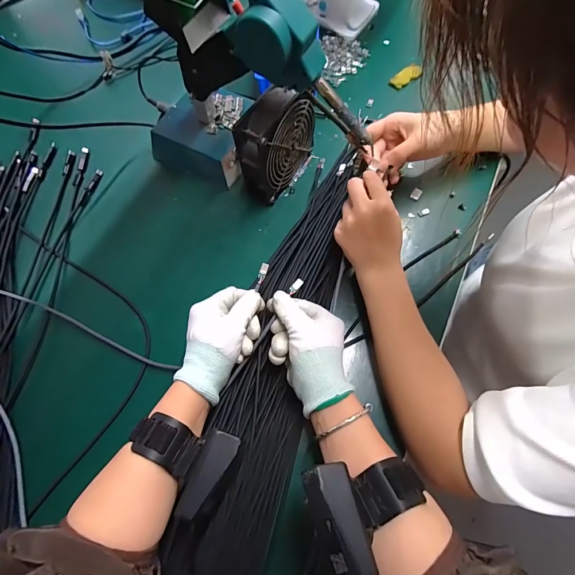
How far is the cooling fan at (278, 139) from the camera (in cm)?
44.1
